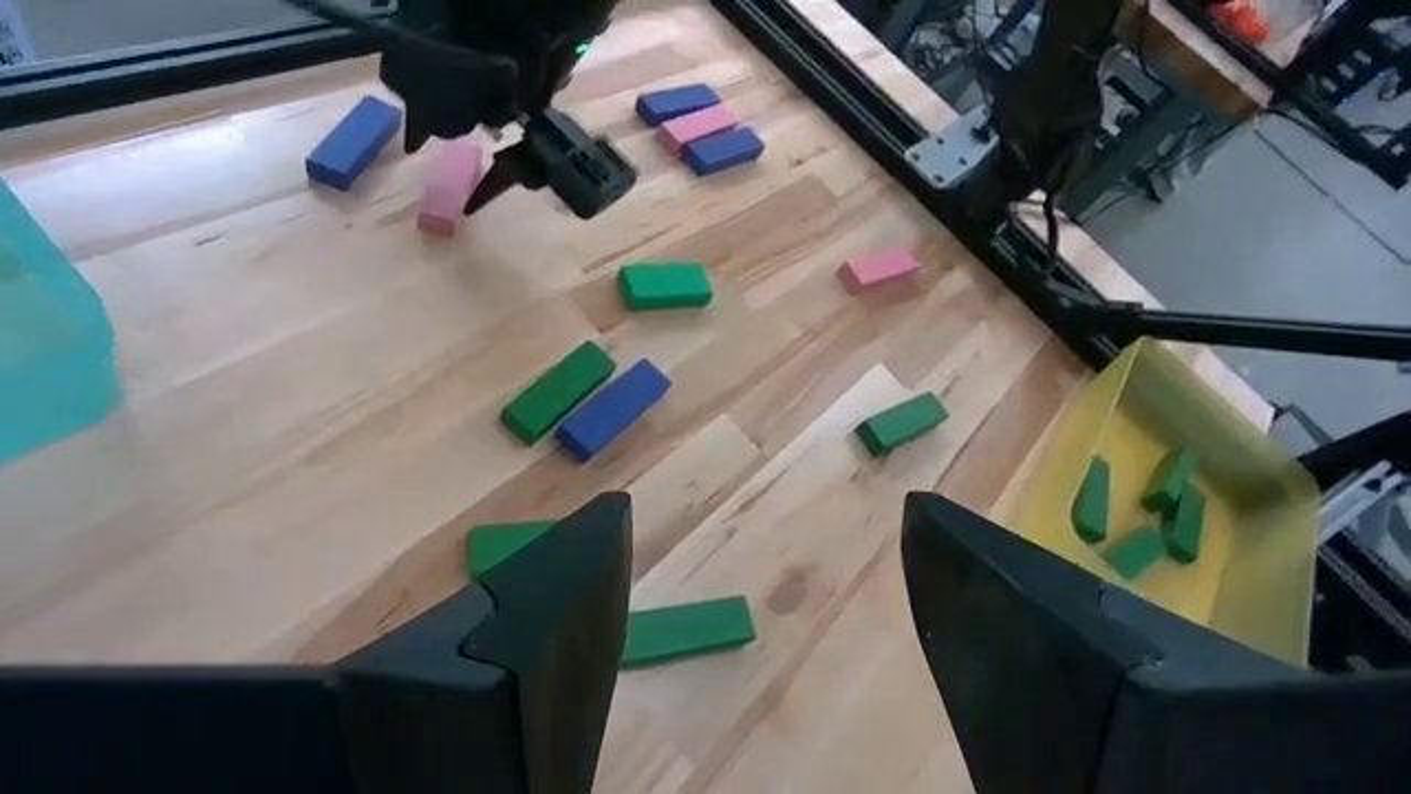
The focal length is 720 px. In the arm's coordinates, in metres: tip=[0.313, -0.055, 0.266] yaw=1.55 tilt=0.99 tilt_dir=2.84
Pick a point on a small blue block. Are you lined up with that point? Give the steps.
Small blue block: pixel (629, 395)
Going straight down, the gripper lands at: (500, 758)
Gap right in the picture ≈ 0.043 m
Gap up in the picture ≈ 0.199 m
Picture right, in the arm's axes = (cos(yaw), sin(yaw)) = (cos(1.55), sin(1.55)) = (0.021, 1.000)
Picture up, in the arm's axes = (-sin(yaw), cos(yaw)) = (-1.000, 0.021)
Move = gap right × picture right + gap up × picture up = 0.043 × (0.021, 1.000) + 0.199 × (-1.000, 0.021) = (-0.198, 0.047) m
New position = tip + move = (0.313, -0.055) + (-0.198, 0.047) = (0.115, -0.008) m
Distance to move = √((-0.198)² + 0.047²) = 0.204 m
Lined up (within 0.02 m)? 0.204 ≥ 0.02, so no
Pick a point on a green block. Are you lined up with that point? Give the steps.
Green block: pixel (565, 384)
Going straight down, the gripper lands at: (500, 758)
Gap right in the picture ≈ 0.004 m
Gap up in the picture ≈ 0.197 m
Picture right, in the arm's axes = (cos(yaw), sin(yaw)) = (cos(1.55), sin(1.55)) = (0.021, 1.000)
Picture up, in the arm's axes = (-sin(yaw), cos(yaw)) = (-1.000, 0.021)
Move = gap right × picture right + gap up × picture up = 0.004 × (0.021, 1.000) + 0.197 × (-1.000, 0.021) = (-0.197, 0.008) m
New position = tip + move = (0.313, -0.055) + (-0.197, 0.008) = (0.116, -0.047) m
Distance to move = √((-0.197)² + 0.008²) = 0.197 m
Lined up (within 0.02 m)? 0.197 ≥ 0.02, so no
